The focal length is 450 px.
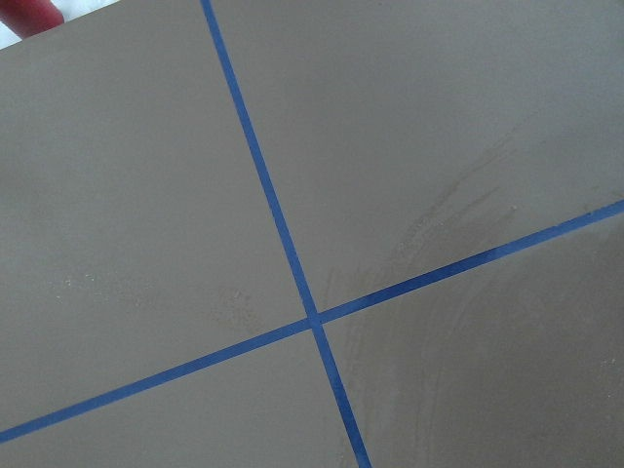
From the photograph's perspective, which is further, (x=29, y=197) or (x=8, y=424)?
(x=29, y=197)

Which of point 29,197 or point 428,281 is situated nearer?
point 428,281

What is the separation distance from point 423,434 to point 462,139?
26.9cm

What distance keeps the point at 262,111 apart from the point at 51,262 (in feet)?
0.85

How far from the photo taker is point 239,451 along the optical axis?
0.40 m

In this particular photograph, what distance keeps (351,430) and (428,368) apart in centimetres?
8.6

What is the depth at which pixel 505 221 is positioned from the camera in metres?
0.41

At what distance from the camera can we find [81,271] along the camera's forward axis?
444 mm

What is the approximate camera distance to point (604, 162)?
0.41m

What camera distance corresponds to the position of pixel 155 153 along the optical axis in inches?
18.10

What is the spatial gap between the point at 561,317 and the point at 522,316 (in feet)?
0.11

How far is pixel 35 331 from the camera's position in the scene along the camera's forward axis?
17.20 inches

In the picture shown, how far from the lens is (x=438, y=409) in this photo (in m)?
0.39

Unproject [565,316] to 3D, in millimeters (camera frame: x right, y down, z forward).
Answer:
(220, 69, 393)

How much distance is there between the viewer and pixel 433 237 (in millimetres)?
417

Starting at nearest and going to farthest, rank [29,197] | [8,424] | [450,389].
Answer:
[450,389] → [8,424] → [29,197]

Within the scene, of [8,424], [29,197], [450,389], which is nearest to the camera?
[450,389]

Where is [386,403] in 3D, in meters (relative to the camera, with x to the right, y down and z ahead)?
(0.064, 0.145, 0.394)

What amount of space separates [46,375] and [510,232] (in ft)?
1.48

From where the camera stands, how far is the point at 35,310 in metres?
0.44

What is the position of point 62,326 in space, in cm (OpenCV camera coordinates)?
(-24.0, 8.6, 43.5)

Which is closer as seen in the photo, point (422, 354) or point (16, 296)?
point (422, 354)

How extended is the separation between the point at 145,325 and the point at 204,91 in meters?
0.24
